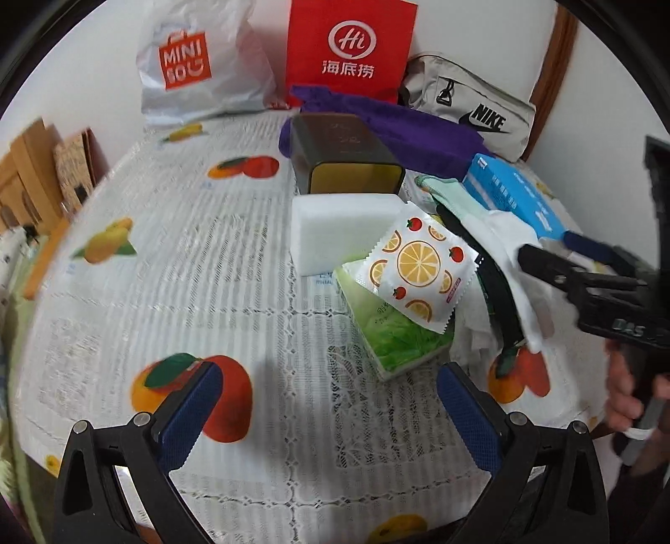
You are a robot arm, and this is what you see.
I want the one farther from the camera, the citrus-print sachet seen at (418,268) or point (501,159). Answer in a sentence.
Ranking the citrus-print sachet seen at (418,268) and point (501,159) by depth, the farther comes out as point (501,159).
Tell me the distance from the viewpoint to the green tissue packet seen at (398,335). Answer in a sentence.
The distance from the camera to the green tissue packet seen at (398,335) comes out to 14.0 centimeters.
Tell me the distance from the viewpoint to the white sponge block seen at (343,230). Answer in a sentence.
In this image, the depth of the white sponge block seen at (343,230) is roughly 15.9 centimeters.
